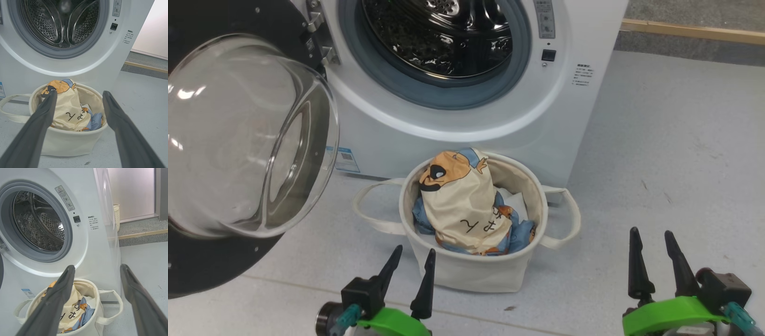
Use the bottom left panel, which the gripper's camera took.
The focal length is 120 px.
Operator: At what distance from the camera does the grey post at column 162, row 191 appear? Answer in a sentence.
Robot: From the viewpoint of this photo, the grey post at column 162, row 191 is 97.5 centimeters away.
Operator: From this vantage point, how far off is pixel column 152, row 214? Answer in a sentence.
Robot: The z-distance from the camera to pixel column 152, row 214 is 122.3 centimeters.
Operator: What's the depth of pixel column 149, row 214 in this frame? Answer in a sentence.
Robot: Pixel column 149, row 214 appears at a camera distance of 123.4 centimeters.
